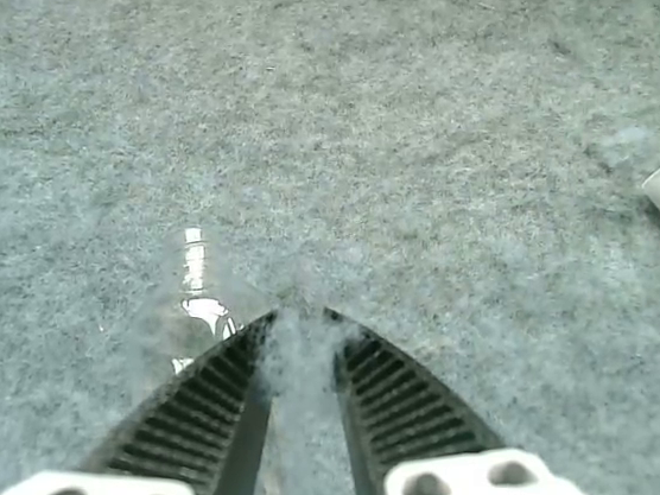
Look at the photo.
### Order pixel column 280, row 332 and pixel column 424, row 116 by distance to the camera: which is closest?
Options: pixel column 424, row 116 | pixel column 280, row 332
pixel column 280, row 332

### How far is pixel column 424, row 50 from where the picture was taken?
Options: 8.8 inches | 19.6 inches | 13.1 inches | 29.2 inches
8.8 inches

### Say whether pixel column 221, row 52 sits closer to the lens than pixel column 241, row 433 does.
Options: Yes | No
No

